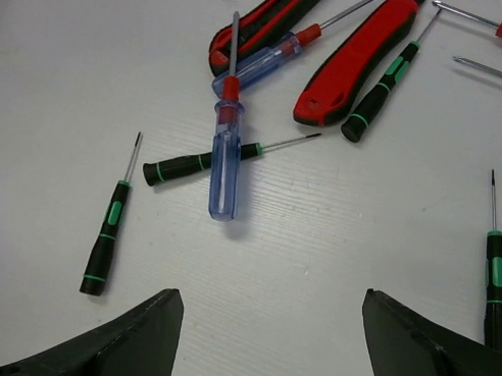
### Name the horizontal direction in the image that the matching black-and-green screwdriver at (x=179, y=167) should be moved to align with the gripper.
right

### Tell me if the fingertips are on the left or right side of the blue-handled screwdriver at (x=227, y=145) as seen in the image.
right

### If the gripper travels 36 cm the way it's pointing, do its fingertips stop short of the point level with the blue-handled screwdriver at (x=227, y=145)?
Nope

